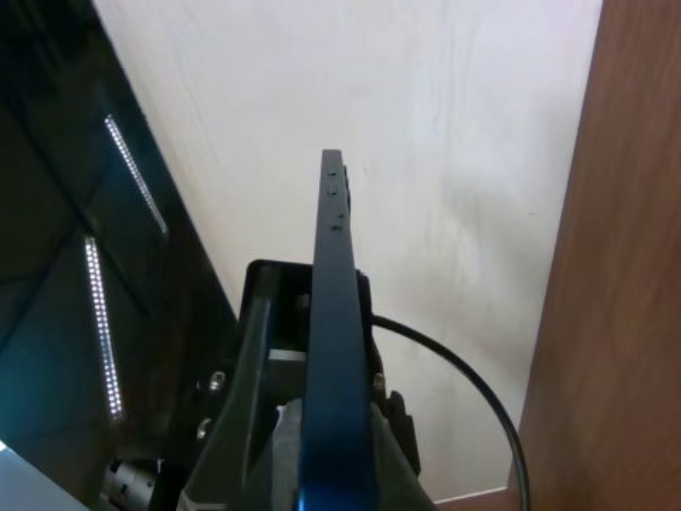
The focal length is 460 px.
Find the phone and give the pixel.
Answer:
[332, 284]

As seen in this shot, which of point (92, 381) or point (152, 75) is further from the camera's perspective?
point (92, 381)

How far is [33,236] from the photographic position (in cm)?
59.8

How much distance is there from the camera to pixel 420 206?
484 millimetres

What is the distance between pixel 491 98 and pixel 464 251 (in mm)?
181

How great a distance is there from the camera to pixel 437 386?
0.709 metres

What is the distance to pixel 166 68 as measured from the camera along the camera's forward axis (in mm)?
368

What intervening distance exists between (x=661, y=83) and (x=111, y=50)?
409mm

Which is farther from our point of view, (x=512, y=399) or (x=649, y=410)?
(x=512, y=399)

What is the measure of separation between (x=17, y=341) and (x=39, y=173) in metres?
0.309

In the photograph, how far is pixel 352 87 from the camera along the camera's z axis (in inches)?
15.51

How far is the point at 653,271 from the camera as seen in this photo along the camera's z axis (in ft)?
1.193

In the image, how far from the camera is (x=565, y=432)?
0.597m

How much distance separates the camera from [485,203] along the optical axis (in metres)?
0.488

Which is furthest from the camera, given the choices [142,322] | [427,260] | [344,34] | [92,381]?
[92,381]

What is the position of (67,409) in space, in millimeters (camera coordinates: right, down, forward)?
(-485, 273, 816)

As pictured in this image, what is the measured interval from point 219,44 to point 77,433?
808mm

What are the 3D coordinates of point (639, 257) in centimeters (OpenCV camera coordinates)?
(24.9, 0.2, 37.9)
